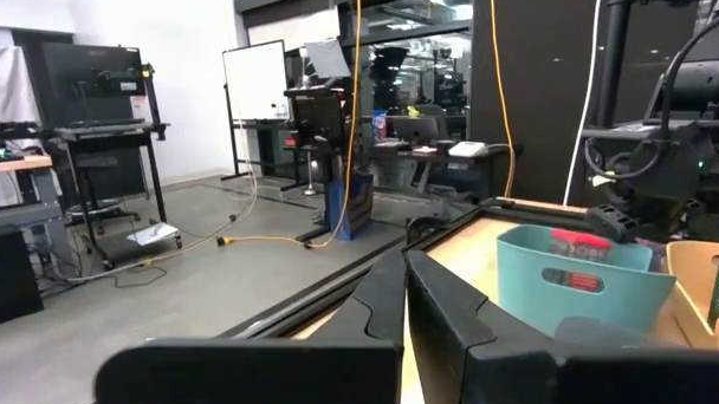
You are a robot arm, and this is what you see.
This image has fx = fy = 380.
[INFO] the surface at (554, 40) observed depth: 2.5 m.
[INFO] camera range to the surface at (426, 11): 3.8 m.
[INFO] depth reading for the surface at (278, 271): 2.7 m.
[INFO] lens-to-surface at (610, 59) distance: 1.0 m.
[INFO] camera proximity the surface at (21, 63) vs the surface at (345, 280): The surface at (345, 280).
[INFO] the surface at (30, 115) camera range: 3.6 m.
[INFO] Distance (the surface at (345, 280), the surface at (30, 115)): 4.5 m.
